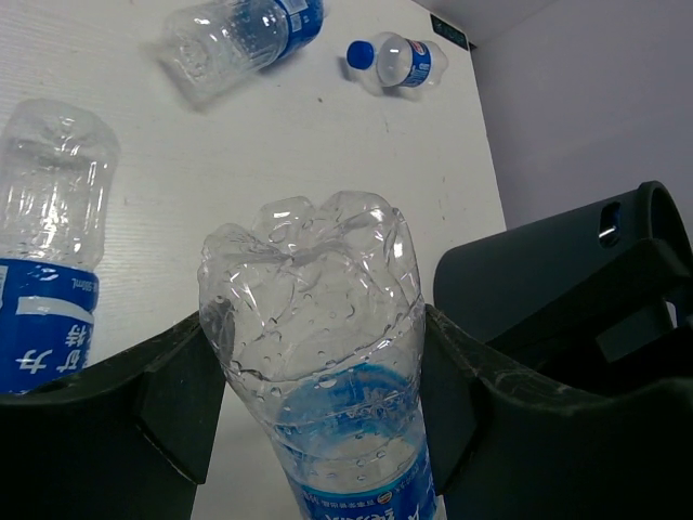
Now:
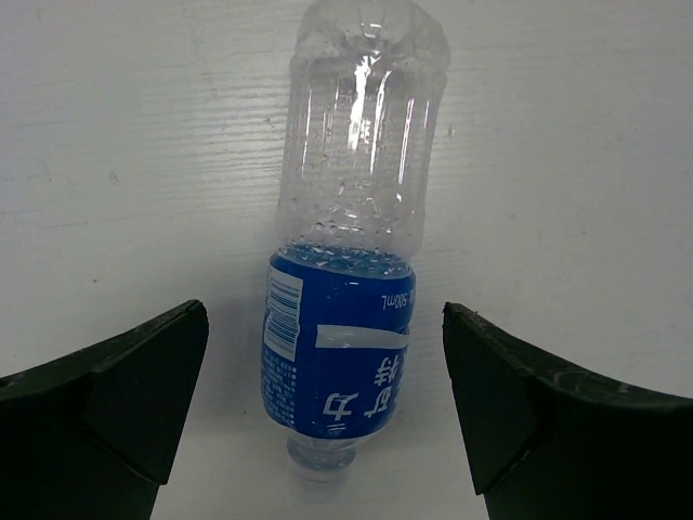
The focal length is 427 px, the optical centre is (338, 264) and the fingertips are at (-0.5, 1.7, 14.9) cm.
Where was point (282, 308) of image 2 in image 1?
out of view
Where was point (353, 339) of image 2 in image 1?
[49, 308]
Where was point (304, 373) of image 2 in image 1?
[5, 335]
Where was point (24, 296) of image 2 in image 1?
out of view
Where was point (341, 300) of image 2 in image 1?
[39, 280]
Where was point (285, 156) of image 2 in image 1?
out of view
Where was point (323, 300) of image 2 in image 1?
[24, 280]
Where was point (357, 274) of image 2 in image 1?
[53, 263]
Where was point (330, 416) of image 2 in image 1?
[27, 370]
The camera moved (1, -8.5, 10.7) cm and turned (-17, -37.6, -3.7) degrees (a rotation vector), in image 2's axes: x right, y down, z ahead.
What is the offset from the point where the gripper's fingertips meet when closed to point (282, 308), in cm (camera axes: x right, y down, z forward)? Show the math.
Match in image 1: out of view, so can't triangulate
Estimated depth ~ 16.3 cm
Right of the camera = (x - centre x) * depth / focal length = (282 - 338) * 16.3 / 427 = -2.1 cm
Down from the camera = (y - centre y) * depth / focal length = (308 - 264) * 16.3 / 427 = 1.7 cm
From the fingertips = (right, down, depth) - fingertips = (-2.1, 1.7, 16.3) - (-0.5, 1.7, 14.9) = (-1.6, 0.0, 1.4) cm
Is that point where the fingertips would close? maybe
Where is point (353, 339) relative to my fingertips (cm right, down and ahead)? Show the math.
Match in image 1: (49, 308)
Lens distortion: small
With the camera's turn undone = (49, 308) rotated by (17, 37.6, 3.7) degrees = (366, 172)
Shift in y = 172 - 339 = -167 px
Pixels from centre = 172 - 264 = -92 px
Depth = (focal length * move down - pixels from centre * move ahead) / shift = (427 * (-8.5) - (-92) * 10.7) / (-167) = (-3629.5 - (-984.4)) / (-167) = -2645.1 / (-167) = 15.8 cm
Right of the camera = (x - centre x) * depth / focal length = (353 - 338) * 15.8 / 427 = 0.6 cm
Down from the camera = (y - centre y) * depth / focal length = (339 - 264) * 15.8 / 427 = 2.8 cm
From the fingertips = (right, down, depth) - fingertips = (0.6, 2.8, 15.8) - (-0.5, 1.7, 14.9) = (1.1, 1.1, 0.9) cm
Is that point where the fingertips would close? maybe
